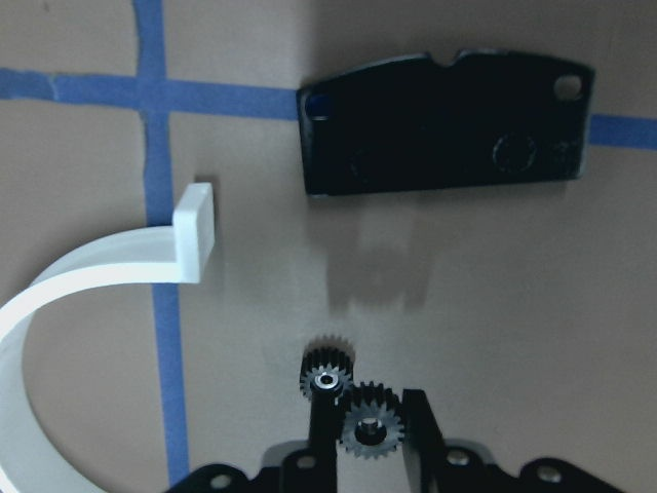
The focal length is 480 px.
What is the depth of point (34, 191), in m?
0.166
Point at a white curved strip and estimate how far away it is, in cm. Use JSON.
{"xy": [165, 254], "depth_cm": 15.4}
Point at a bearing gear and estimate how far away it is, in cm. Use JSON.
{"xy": [373, 426], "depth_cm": 14.7}
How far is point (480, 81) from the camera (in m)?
0.141
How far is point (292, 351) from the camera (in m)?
0.194
